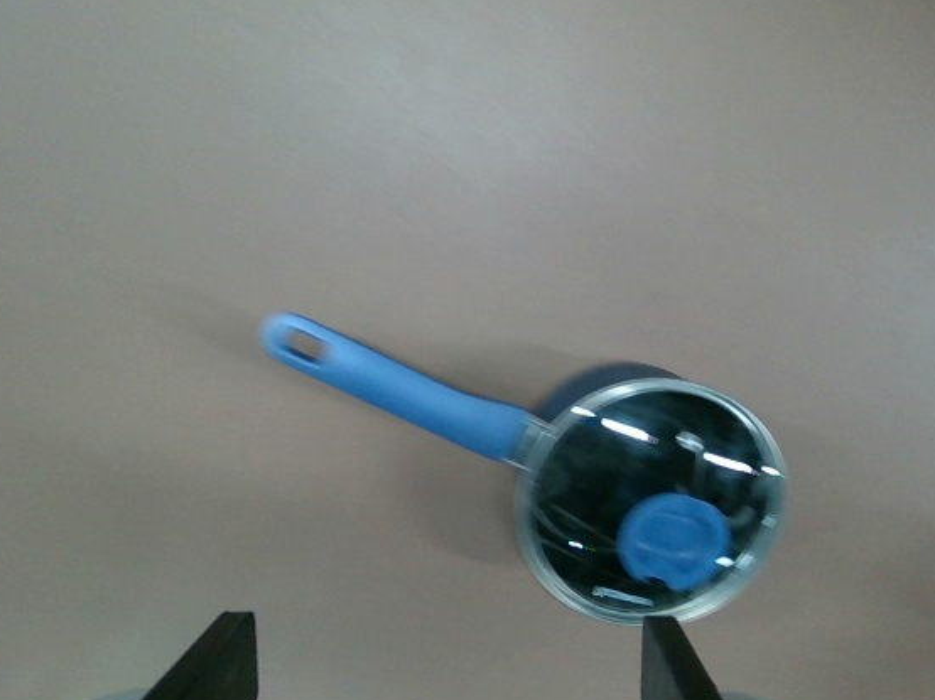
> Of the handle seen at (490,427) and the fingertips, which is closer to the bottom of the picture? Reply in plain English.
The fingertips are nearer the bottom of the picture than the handle seen at (490,427).
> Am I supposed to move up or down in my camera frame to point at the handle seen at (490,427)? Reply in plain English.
Up from the camera's view.
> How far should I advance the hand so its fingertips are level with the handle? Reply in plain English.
About 0.247 m.
